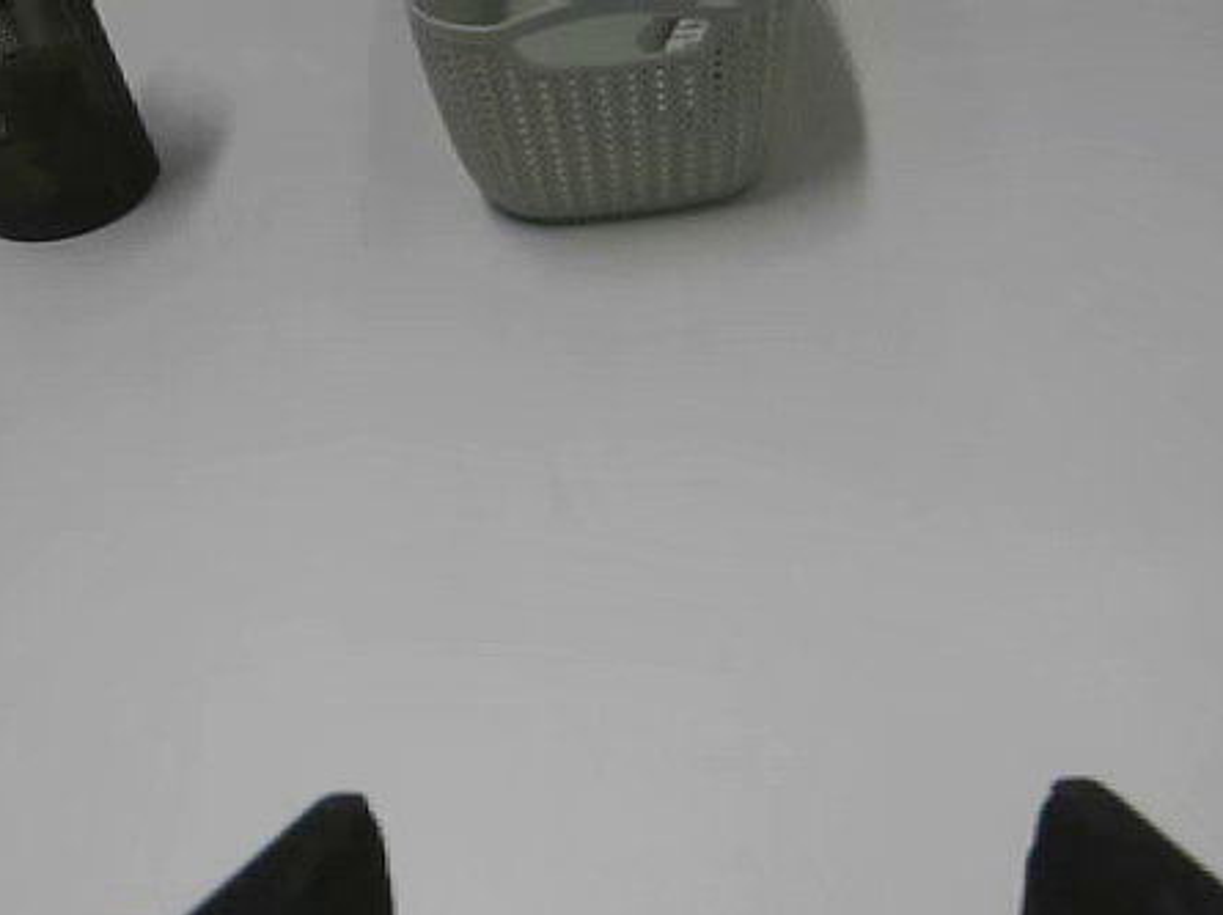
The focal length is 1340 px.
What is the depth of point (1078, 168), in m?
0.543
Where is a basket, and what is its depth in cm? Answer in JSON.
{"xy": [614, 127], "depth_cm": 49.7}
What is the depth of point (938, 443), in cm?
45.6
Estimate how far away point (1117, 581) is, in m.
0.417
